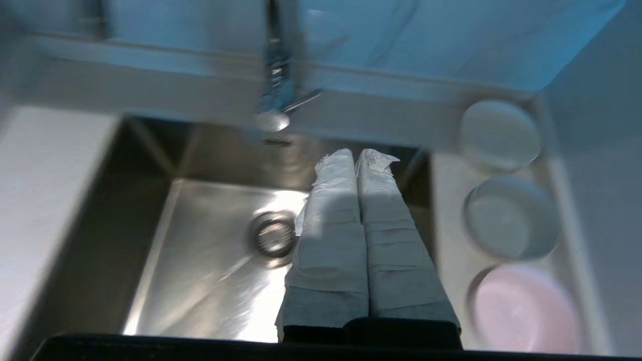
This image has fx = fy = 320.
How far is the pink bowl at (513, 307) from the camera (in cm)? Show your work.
Actual size ≈ 13.6 cm
Endpoints: (472, 306), (575, 310)
Apparent size = √((575 − 472)² + (310 − 306)²) = 103 px
Depth = focal length × actual size / apparent size = 320 × 13.6 / 103 = 42.3 cm
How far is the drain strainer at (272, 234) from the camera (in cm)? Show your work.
Actual size ≈ 9.9 cm
Endpoints: (272, 212), (272, 258)
Apparent size = 258 − 212 = 46 px
Depth = focal length × actual size / apparent size = 320 × 9.9 / 46 = 68.9 cm
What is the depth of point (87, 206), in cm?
48.7
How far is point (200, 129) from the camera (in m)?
0.56
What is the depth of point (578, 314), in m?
0.42
